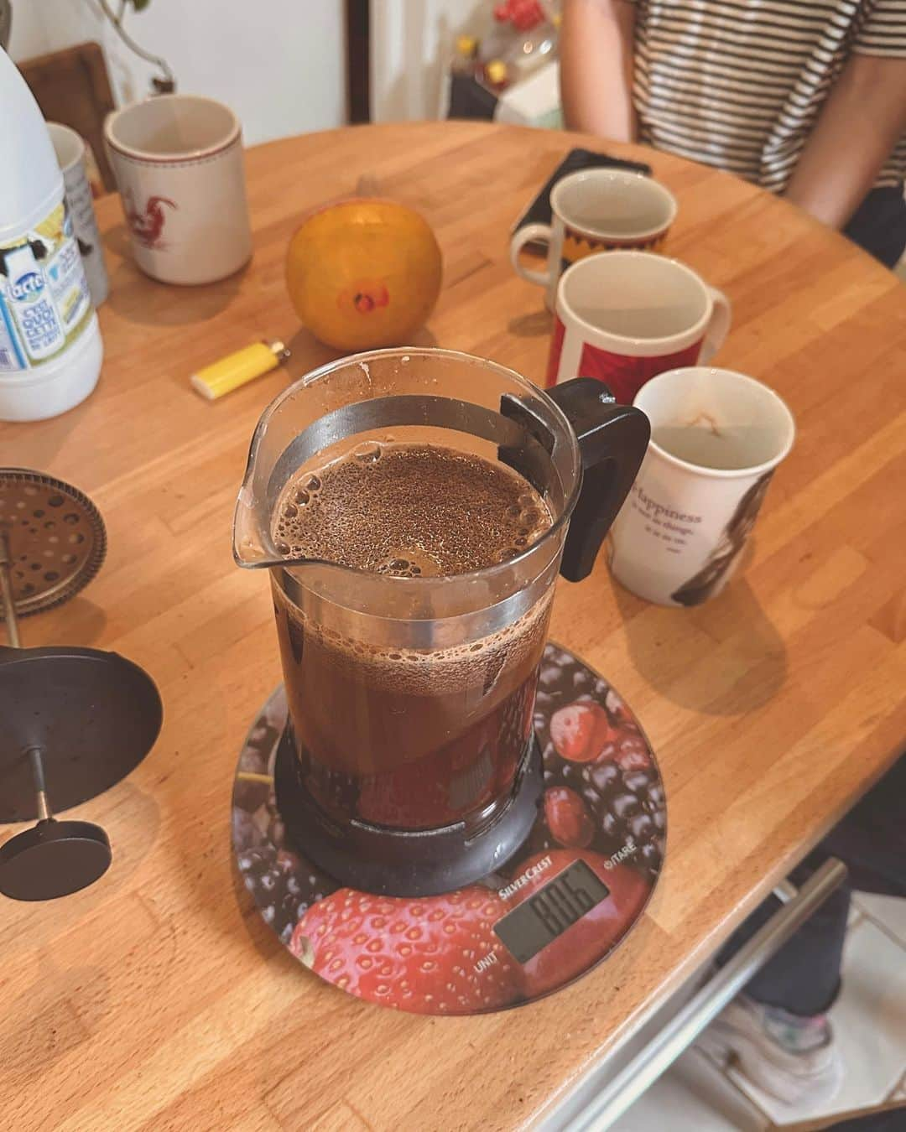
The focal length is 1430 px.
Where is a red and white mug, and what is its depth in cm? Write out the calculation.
Location: (633, 322)
Endpoints: (552, 337), (728, 303)
Size in pixels = sqrt((728 - 552)^2 + (337 - 303)^2) = 179 px
True size ≈ 9.3 cm
Depth = focal length * true size / size in pixels = 1430 * 9.3 / 179 = 74.3 cm
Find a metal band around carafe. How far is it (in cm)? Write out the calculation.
Location: (419, 594)
Endpoints: (382, 397), (446, 646)
Size in pixels = sqrt((446 - 382)^2 + (646 - 397)^2) = 257 px
True size ≈ 9.1 cm
Depth = focal length * true size / size in pixels = 1430 * 9.1 / 257 = 50.6 cm
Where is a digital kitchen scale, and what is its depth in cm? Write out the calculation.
Location: (511, 902)
Endpoints: (269, 922), (663, 817)
Size in pixels = sqrt((663 - 269)^2 + (922 - 817)^2) = 408 px
True size ≈ 16.7 cm
Depth = focal length * true size / size in pixels = 1430 * 16.7 / 408 = 58.5 cm
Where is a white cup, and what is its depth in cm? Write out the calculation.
Location: (696, 484)
Endpoints: (656, 601), (737, 375)
Size in pixels = sqrt((737 - 656)^2 + (601 - 375)^2) = 240 px
True size ≈ 11.4 cm
Depth = focal length * true size / size in pixels = 1430 * 11.4 / 240 = 67.9 cm
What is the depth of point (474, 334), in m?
0.824
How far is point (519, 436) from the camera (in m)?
0.547
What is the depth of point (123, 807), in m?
0.611
